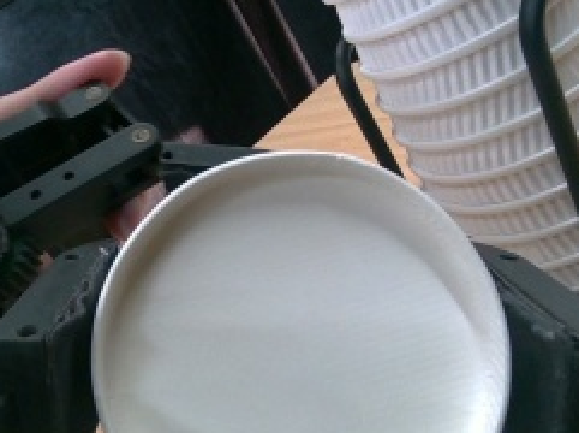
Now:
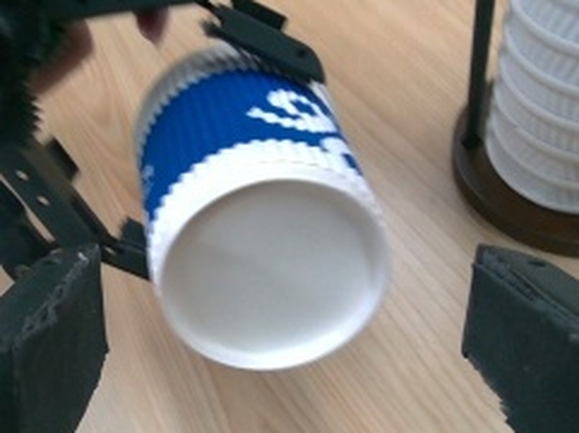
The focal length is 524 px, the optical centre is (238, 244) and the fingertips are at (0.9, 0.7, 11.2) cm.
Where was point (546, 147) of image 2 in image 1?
[509, 239]
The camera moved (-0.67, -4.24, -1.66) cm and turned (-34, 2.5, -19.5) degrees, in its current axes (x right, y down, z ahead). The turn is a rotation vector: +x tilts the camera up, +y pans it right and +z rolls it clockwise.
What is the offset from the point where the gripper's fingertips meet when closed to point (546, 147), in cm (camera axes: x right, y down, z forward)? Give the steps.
Same point in image 1: (509, 239)
Lens distortion: small
Without the rotation = (509, 239) rotated by (34, -2.5, 19.5) degrees = (558, 6)
Disparity in y = 6 - 147 = -141 px
Pixels from centre = 6 - 244 = -238 px
Depth = (focal length * move down - pixels from centre * move ahead) / disparity = (524 * (-4.24) - (-238) * (-1.66)) / (-141) = (-2221.76 - 395.08) / (-141) = -2616.84 / (-141) = 18.6 cm
Right of the camera = (x - centre x) * depth / focal length = (546 - 238) * 18.6 / 524 = 10.9 cm
Down from the camera = (y - centre y) * depth / focal length = (147 - 244) * 18.6 / 524 = -3.4 cm
From the fingertips = (right, down, depth) - fingertips = (10.9, -3.4, 18.6) - (0.9, 0.7, 11.2) = (10.0, -4.1, 7.4) cm
Between the fingers? no
